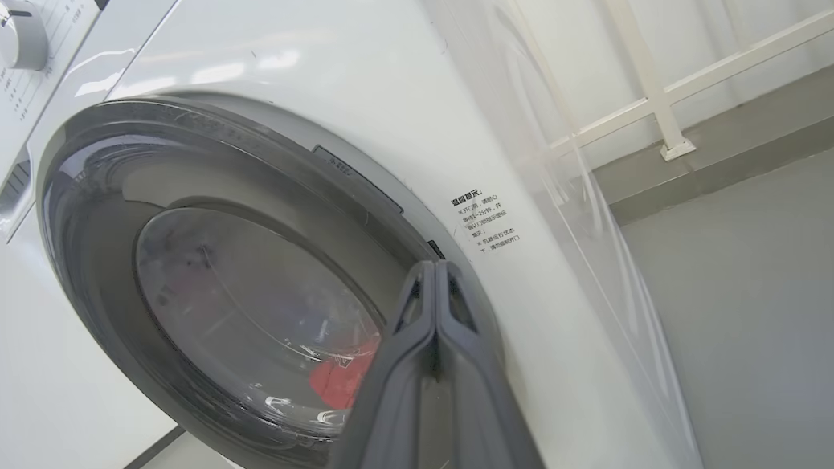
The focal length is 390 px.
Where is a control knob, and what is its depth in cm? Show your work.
Pixel: (17, 33)
Opposite edges: (16, 0), (16, 69)
Size in the image = 69 − 0 = 69 px
True size ≈ 5.4 cm
Depth = focal length × true size ÷ size in the image = 390 × 5.4 ÷ 69 = 30.5 cm
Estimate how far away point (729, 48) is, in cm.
98.5
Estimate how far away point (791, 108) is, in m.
0.922
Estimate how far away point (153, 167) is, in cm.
29.1
